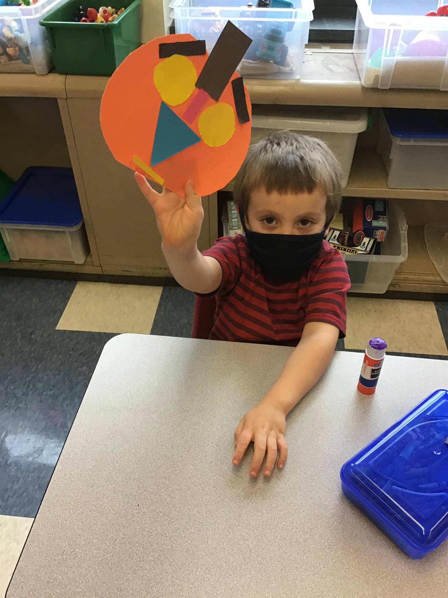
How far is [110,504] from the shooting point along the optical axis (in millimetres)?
550

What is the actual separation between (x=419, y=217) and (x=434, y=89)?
697 mm

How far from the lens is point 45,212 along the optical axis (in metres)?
1.71

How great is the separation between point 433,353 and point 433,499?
1.15 m

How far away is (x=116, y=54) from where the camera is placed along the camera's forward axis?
133 cm

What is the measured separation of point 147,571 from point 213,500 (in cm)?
10

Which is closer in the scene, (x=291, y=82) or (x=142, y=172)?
(x=142, y=172)

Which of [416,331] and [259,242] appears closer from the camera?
[259,242]

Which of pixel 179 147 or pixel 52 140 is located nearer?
pixel 179 147

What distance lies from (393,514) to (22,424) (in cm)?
113

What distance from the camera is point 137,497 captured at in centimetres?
56

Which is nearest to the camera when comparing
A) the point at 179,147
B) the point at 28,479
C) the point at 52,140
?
the point at 179,147

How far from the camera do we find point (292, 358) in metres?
0.70

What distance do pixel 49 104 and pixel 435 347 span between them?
1.62m

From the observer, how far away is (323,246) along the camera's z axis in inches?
34.7

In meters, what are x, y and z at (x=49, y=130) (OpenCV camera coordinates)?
(-0.68, -0.65, 1.86)

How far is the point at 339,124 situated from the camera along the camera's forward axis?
1.36 meters

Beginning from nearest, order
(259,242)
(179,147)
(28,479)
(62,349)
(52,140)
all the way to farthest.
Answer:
(179,147) < (259,242) < (28,479) < (62,349) < (52,140)

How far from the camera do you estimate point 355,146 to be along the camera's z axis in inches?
65.2

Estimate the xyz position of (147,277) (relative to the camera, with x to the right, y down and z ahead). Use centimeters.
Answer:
(-29, -8, 183)

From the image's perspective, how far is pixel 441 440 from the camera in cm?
58

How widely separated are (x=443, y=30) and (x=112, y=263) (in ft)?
4.12

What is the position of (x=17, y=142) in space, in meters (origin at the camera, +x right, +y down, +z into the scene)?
(-0.82, -0.62, 1.91)
